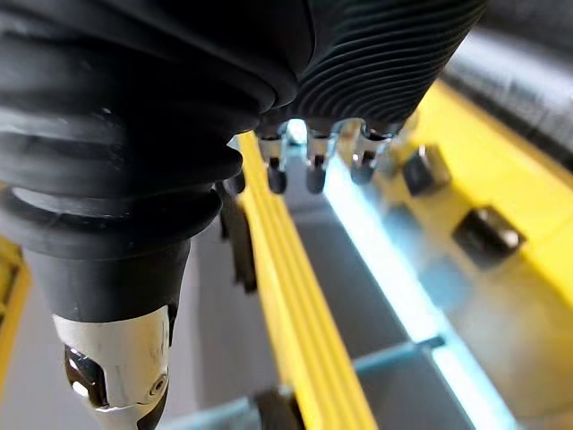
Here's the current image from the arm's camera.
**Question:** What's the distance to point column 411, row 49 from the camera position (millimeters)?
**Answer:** Roughly 68 mm.

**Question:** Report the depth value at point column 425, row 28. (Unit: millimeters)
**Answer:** Roughly 62 mm.

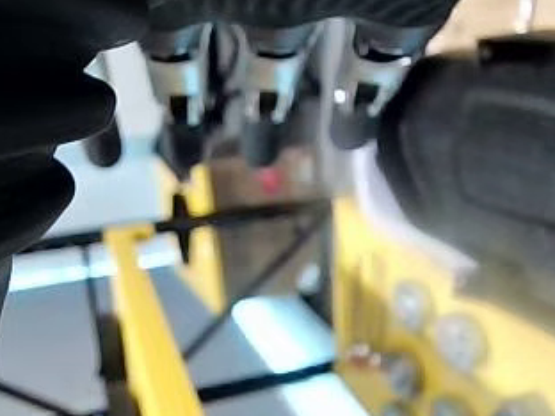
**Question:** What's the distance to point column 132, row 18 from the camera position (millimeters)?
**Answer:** Roughly 67 mm.

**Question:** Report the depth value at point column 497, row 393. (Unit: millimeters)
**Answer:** Roughly 756 mm.

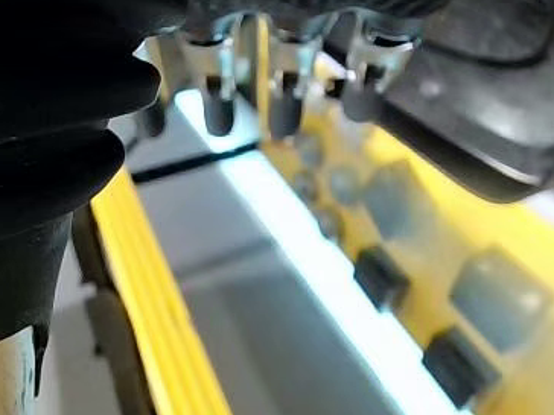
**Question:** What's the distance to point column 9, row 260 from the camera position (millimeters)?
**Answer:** Roughly 60 mm.

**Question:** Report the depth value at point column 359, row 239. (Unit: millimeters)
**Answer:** Roughly 916 mm.

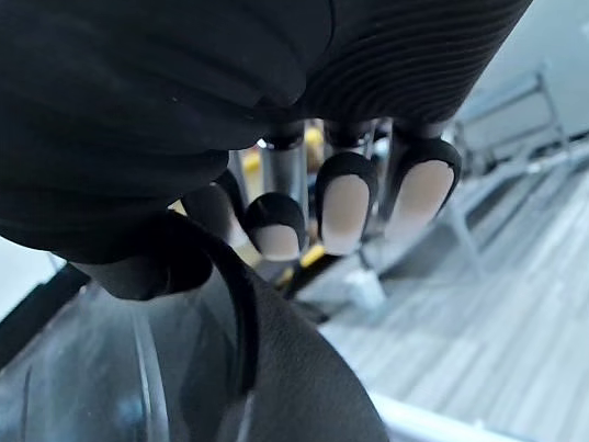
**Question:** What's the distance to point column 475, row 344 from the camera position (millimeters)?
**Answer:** Roughly 885 mm.

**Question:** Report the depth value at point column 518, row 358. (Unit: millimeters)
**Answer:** Roughly 784 mm.

